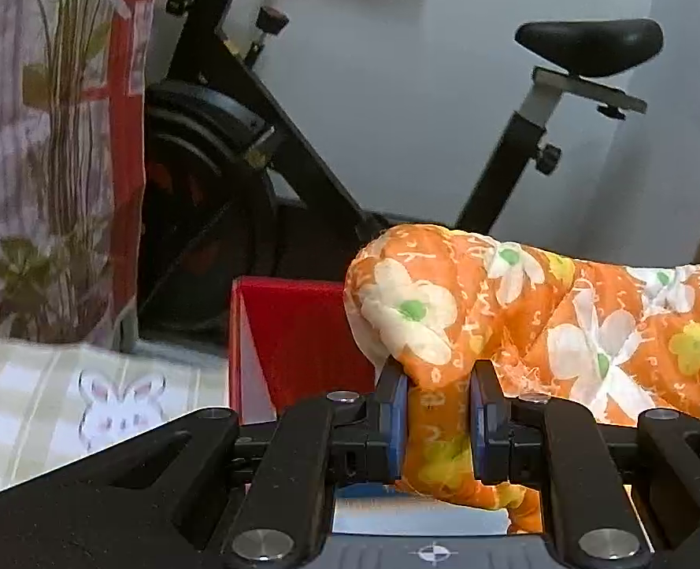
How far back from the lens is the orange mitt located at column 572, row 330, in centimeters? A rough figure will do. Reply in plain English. The camera is separated from the orange mitt located at column 572, row 330 by 20 centimetres.
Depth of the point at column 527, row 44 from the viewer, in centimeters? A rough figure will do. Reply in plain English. Seen from the camera, the point at column 527, row 44 lies at a depth of 87 centimetres.
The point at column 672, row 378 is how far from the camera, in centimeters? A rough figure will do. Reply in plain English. The estimated depth of the point at column 672, row 378 from the camera is 20 centimetres.
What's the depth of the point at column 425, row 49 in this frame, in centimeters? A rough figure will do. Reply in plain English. Seen from the camera, the point at column 425, row 49 lies at a depth of 116 centimetres.
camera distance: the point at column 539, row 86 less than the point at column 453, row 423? no
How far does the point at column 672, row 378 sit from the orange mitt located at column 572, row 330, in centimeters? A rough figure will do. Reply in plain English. The distance separating the orange mitt located at column 572, row 330 and the point at column 672, row 378 is roughly 5 centimetres.
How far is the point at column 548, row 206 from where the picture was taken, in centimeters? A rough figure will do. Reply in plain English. The point at column 548, row 206 has a depth from the camera of 128 centimetres.
